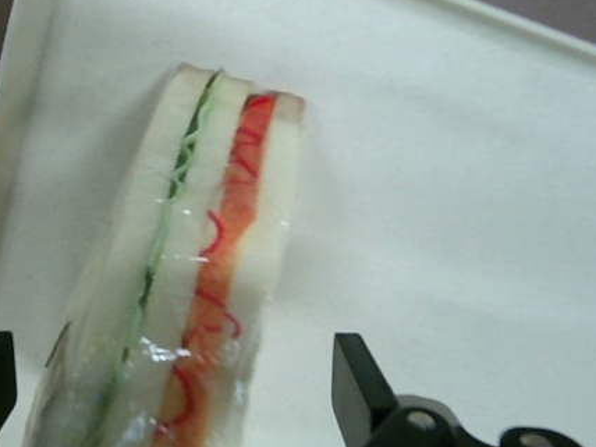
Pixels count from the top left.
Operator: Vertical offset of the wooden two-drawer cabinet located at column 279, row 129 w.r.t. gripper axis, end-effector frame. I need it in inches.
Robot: not in the image
